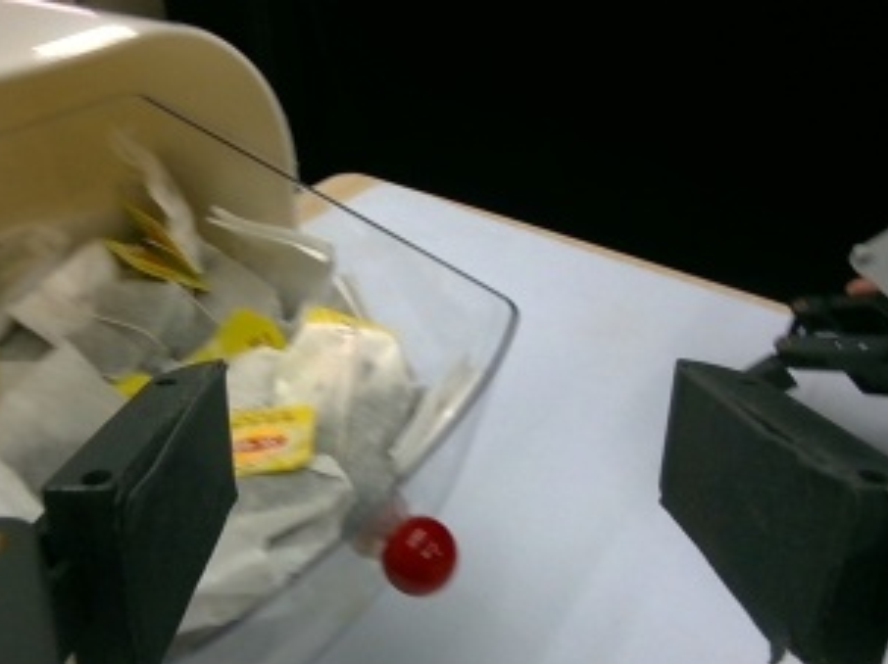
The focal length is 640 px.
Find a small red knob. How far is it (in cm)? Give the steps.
Location: (421, 553)
Opposite edges: (420, 518), (420, 594)
Size in the image = 594 - 518 = 76 px
Physical size: about 1.6 cm
Depth = focal length * physical size / size in the image = 640 * 1.6 / 76 = 13.5 cm
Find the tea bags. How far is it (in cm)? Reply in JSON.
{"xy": [324, 392], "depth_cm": 16.6}
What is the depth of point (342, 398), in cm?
16.4
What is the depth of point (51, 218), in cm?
19.9
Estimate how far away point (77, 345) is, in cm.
17.4
